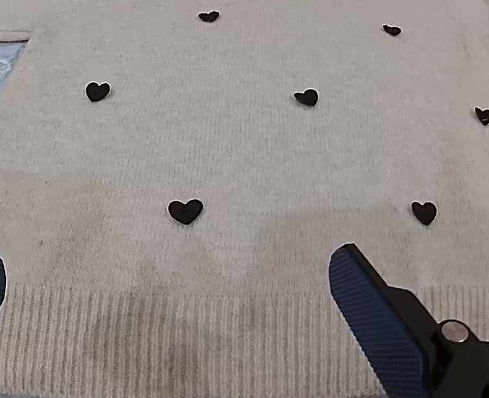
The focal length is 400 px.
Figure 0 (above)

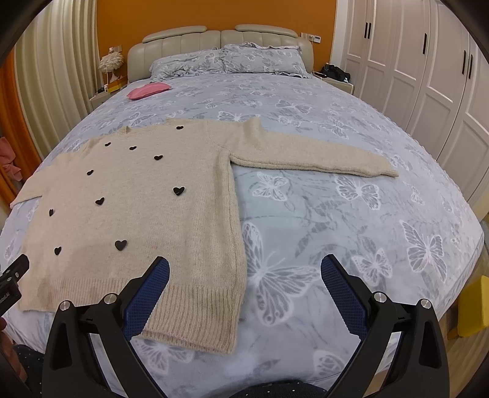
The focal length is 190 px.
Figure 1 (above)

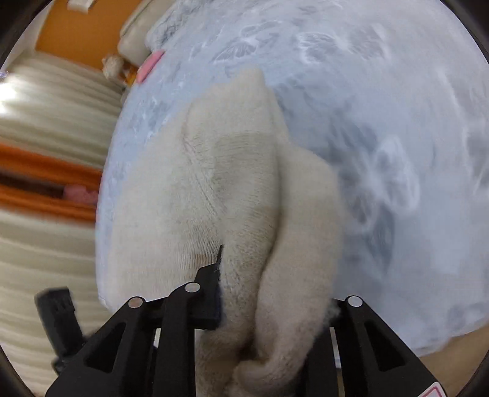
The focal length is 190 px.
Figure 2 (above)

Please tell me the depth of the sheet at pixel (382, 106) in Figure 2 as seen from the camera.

101 millimetres

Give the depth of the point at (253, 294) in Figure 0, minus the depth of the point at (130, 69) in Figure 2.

-1218 millimetres

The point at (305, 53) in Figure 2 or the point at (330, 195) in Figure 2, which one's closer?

The point at (330, 195) in Figure 2

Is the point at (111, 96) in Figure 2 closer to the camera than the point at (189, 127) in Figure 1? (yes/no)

No

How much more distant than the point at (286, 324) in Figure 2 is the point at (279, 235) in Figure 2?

23 millimetres

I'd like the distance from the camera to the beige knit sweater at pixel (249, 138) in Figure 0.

278 millimetres

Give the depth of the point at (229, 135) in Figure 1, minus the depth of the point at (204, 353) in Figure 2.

374 millimetres

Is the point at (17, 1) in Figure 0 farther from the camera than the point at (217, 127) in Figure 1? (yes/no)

No

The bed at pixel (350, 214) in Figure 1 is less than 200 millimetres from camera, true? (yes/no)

No

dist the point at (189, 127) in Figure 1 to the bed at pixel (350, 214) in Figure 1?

453 millimetres

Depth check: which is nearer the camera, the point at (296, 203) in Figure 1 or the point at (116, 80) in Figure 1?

The point at (296, 203) in Figure 1

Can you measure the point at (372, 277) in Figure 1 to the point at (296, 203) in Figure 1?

168 millimetres

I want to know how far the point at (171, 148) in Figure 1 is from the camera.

405 millimetres

